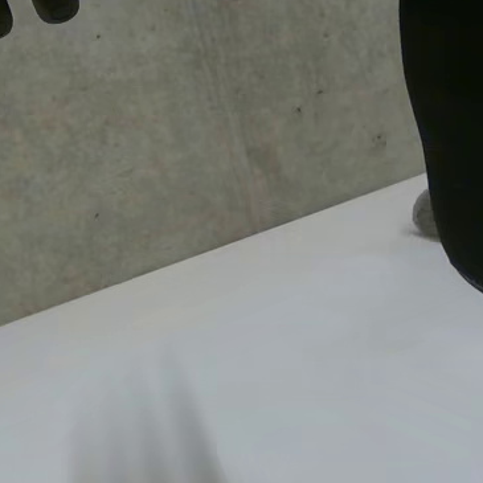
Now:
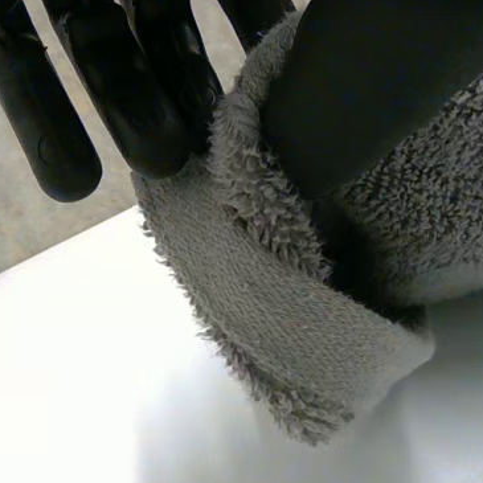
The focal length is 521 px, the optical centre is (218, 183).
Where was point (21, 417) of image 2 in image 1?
out of view
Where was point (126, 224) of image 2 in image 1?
[29, 337]
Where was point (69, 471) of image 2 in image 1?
out of view
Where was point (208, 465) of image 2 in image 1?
out of view
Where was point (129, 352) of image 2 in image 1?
out of view
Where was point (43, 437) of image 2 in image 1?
out of view
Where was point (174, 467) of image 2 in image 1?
out of view
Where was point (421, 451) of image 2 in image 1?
out of view
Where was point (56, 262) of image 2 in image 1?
out of view
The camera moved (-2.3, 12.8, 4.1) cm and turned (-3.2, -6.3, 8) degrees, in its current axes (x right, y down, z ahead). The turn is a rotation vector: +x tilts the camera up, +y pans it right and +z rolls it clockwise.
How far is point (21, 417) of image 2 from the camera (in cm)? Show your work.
In image 1: out of view, so can't triangulate
Depth ≈ 31.1 cm
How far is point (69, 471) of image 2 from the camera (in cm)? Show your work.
In image 1: out of view, so can't triangulate
Depth ≈ 24.7 cm
